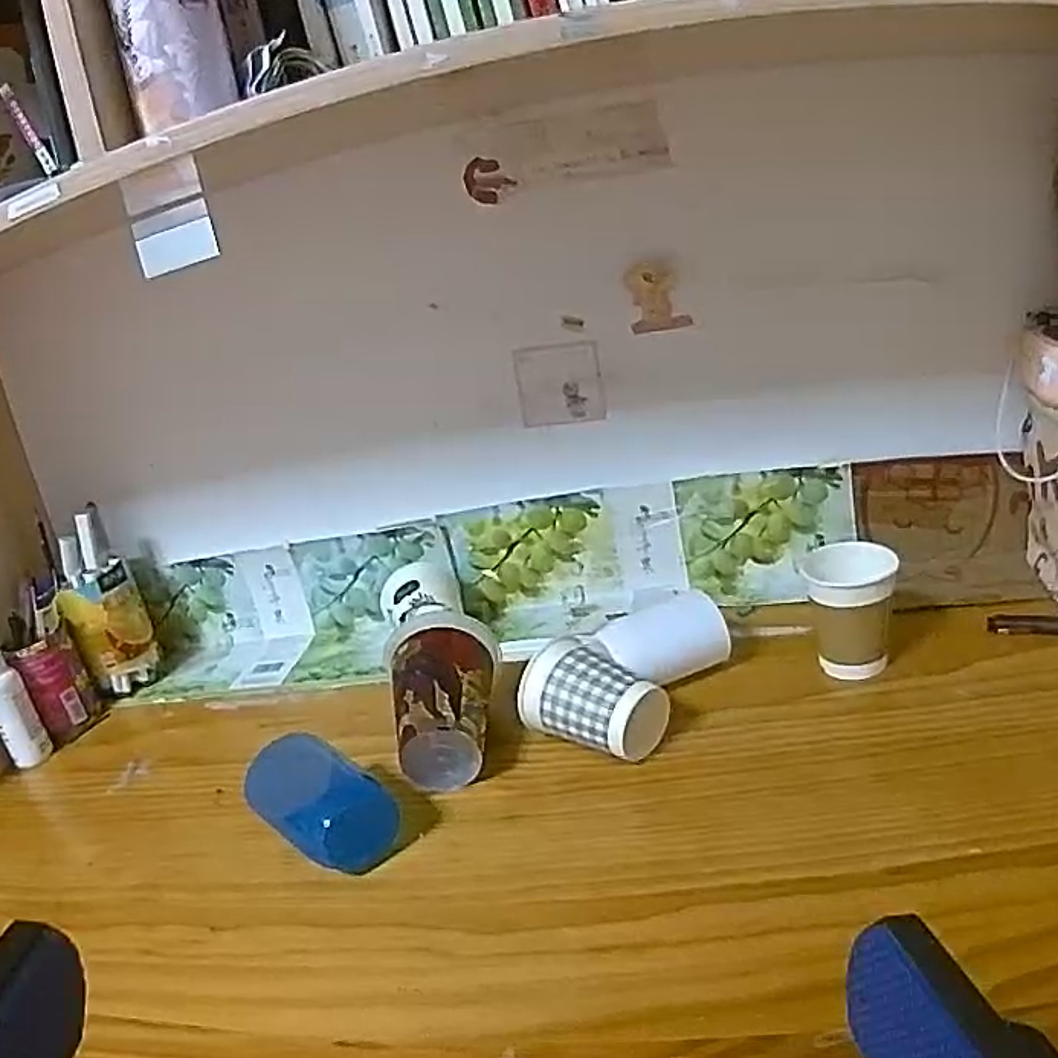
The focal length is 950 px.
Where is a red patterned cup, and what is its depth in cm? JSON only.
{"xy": [441, 703], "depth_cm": 63.2}
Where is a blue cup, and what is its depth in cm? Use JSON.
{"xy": [322, 805], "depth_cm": 57.0}
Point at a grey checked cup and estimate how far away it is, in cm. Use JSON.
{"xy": [590, 698], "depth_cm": 61.2}
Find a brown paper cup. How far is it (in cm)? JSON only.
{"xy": [849, 606], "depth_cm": 61.1}
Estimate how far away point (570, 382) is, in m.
0.759
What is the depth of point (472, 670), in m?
0.670
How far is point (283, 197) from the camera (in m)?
0.723
